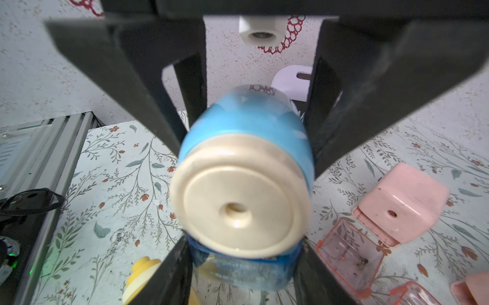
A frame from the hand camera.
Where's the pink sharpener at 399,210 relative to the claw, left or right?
Right.
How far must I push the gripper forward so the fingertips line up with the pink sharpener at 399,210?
About 70 millimetres along the axis.
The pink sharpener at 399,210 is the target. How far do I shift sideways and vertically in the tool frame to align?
Shift 161 millimetres right and 43 millimetres down.
